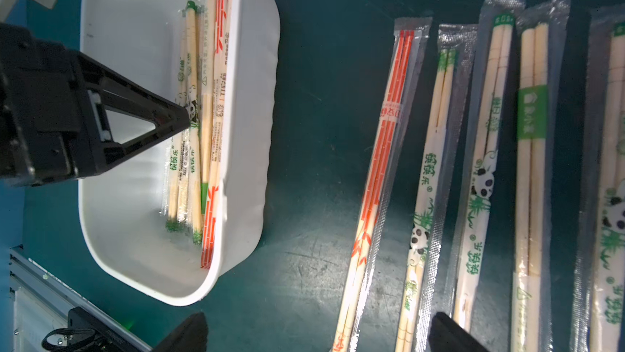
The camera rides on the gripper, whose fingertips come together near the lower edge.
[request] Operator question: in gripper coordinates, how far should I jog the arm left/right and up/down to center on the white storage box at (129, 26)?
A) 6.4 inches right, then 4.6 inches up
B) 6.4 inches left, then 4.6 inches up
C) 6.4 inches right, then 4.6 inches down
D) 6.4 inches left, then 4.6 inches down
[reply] B
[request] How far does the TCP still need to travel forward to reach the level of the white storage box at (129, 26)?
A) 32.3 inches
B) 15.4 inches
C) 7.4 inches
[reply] C
